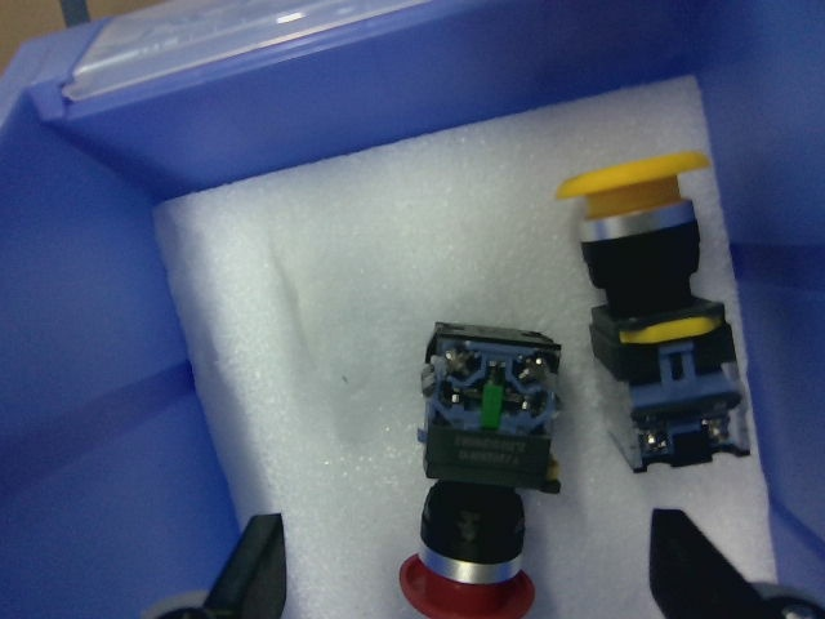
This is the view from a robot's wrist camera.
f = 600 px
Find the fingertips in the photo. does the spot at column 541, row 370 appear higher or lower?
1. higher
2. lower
1
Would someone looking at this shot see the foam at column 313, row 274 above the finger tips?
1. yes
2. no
1
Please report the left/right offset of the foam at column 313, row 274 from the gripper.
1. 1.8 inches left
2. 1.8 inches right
1
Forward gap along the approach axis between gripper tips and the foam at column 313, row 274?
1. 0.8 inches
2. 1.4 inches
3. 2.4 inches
2
